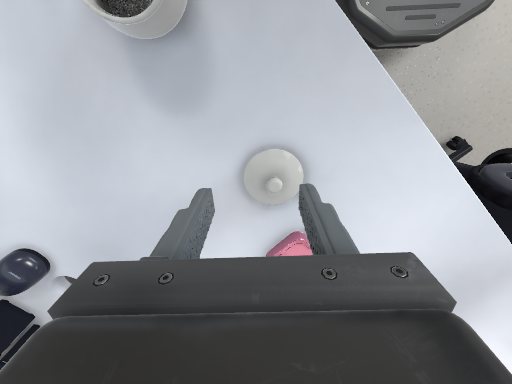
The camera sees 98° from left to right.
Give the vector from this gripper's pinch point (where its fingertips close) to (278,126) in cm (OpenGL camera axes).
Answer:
(2.7, 8.4, -10.7)

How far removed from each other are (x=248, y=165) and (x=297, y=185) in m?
0.069

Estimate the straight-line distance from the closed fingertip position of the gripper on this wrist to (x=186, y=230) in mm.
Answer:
62

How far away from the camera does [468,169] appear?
57.6cm

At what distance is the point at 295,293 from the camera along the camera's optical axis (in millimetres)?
62

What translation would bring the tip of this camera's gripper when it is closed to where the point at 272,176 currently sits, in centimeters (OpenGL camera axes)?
(2.1, 2.4, -11.6)

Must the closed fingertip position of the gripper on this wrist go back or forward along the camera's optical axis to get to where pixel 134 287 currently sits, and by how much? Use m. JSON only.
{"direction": "back", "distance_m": 0.096}

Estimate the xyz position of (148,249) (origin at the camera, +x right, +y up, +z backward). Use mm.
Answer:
(-172, -92, -359)

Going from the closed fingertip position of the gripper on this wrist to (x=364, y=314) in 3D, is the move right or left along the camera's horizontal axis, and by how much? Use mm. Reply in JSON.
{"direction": "right", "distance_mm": 27}

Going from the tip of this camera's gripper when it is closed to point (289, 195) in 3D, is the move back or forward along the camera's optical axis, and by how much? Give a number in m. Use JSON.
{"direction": "forward", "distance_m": 0.135}

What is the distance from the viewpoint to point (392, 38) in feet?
2.102

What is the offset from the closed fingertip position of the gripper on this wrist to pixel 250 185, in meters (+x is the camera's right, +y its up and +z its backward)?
(-0.007, 0.013, -0.128)

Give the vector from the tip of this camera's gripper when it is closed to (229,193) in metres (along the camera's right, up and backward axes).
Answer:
(-0.037, 0.002, -0.149)

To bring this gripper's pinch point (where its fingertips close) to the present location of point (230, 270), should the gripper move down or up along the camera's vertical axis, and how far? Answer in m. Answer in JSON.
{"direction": "down", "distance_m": 0.021}

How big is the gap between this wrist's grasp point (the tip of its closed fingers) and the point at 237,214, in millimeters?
168

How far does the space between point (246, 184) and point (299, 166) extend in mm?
72

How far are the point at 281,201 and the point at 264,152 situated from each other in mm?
72

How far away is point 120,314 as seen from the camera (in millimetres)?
62

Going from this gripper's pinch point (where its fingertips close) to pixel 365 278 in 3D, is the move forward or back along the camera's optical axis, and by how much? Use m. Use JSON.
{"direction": "back", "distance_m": 0.098}

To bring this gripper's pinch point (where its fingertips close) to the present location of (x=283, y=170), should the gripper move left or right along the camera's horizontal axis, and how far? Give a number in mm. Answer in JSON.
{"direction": "right", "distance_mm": 34}
